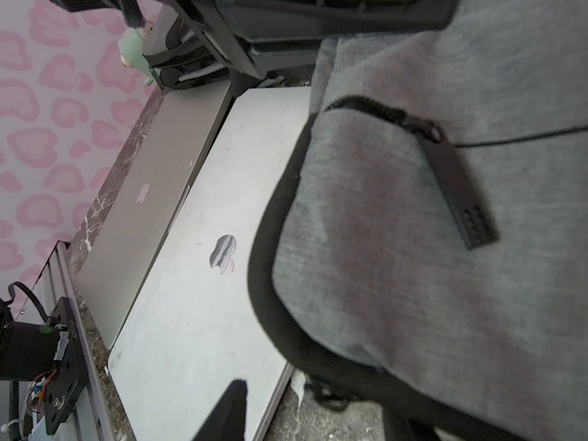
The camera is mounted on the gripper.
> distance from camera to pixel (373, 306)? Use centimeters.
7.8 centimetres
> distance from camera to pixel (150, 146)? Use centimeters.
48.9 centimetres
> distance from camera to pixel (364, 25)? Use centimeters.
11.2 centimetres
